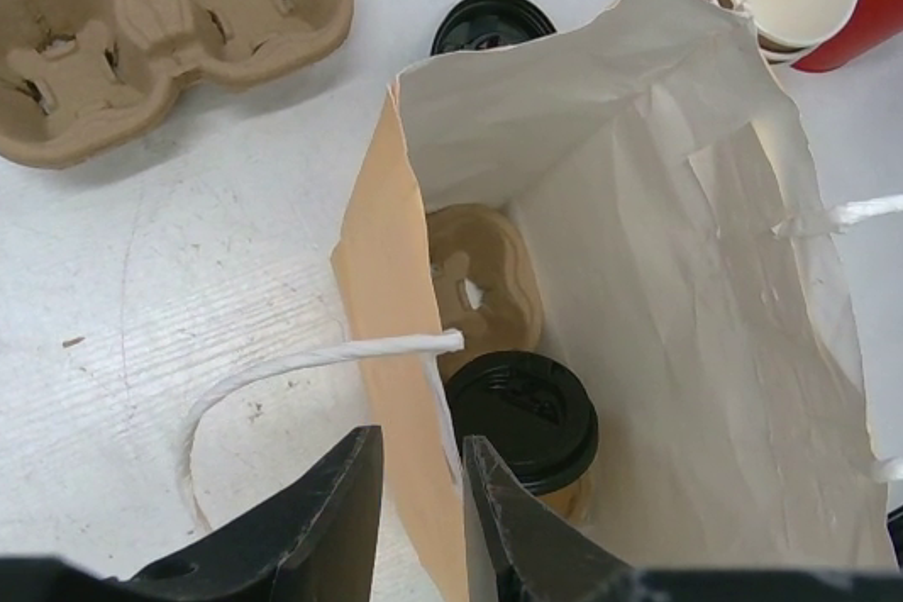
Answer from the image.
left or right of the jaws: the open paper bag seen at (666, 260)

right

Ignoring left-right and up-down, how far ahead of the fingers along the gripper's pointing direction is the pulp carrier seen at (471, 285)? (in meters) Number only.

0.239

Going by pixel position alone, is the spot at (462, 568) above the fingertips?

no

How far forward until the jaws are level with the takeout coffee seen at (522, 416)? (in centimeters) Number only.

11.7

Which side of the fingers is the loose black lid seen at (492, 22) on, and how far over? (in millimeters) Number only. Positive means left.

-32

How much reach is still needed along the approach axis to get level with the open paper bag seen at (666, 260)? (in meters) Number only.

0.129

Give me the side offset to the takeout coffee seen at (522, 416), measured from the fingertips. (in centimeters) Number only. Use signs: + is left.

-4.4

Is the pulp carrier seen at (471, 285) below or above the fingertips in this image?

above

